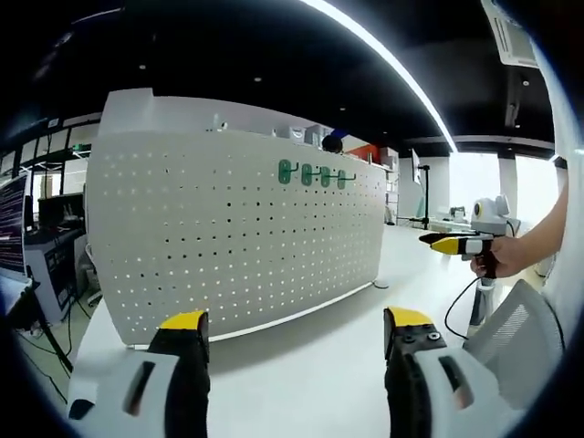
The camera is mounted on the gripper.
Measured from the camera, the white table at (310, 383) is 9 in away.
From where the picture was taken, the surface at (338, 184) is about 17 in away.
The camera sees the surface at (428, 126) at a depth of 132 in.
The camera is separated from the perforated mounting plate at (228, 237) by 12 in.
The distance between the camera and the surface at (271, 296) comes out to 14 in.
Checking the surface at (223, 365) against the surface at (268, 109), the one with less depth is the surface at (223, 365).
